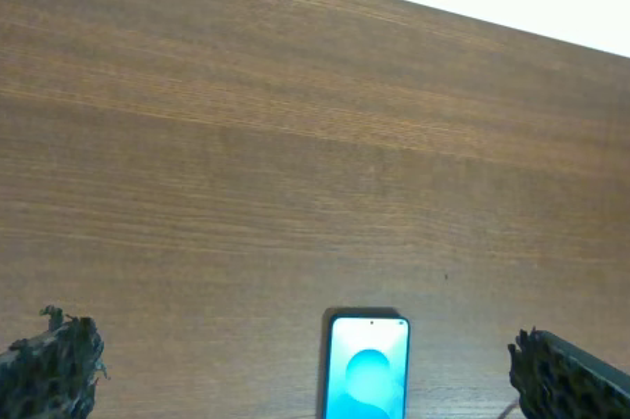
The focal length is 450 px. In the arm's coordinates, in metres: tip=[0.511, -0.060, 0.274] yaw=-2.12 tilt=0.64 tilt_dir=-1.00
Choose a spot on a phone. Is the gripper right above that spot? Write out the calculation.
Phone: at (368, 339)
Going straight down, the gripper lands at: (204, 270)
Offset right in the picture ~ 0.141 m
Offset up in the picture ~ -0.062 m
Picture right, in the arm's axes = (cos(yaw), sin(yaw)) = (cos(-2.12), sin(-2.12)) = (-0.522, -0.853)
Picture up, in the arm's axes = (-sin(yaw), cos(yaw)) = (0.853, -0.522)
Move = offset right * picture right + offset up * picture up = 0.141 * (-0.522, -0.853) + (-0.062) * (0.853, -0.522) = (-0.126, -0.088) m
New position = tip + move = (0.511, -0.060) + (-0.126, -0.088) = (0.385, -0.148) m
Distance to move = sqrt((-0.126)**2 + (-0.088)**2) = 0.154 m
Lined up (within 0.02 m)? 0.154 >= 0.02, so no
